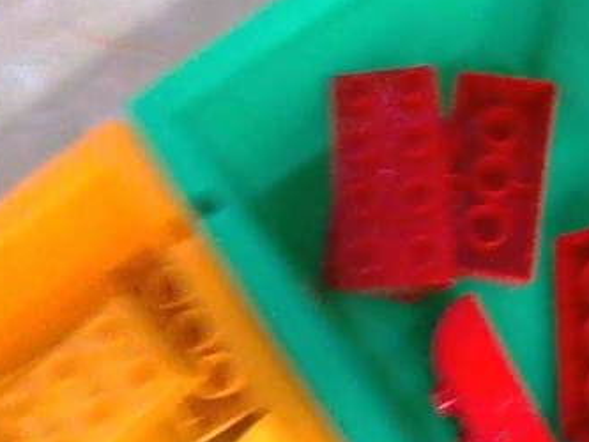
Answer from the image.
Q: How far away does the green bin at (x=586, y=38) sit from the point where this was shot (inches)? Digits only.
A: 7.1
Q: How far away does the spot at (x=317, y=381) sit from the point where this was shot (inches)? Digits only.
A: 6.1
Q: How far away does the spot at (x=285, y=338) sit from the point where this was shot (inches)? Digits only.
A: 6.3
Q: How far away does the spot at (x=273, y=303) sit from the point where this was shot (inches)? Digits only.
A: 6.4
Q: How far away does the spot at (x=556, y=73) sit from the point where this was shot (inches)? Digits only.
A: 8.3
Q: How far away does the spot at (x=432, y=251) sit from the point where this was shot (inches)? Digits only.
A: 7.4
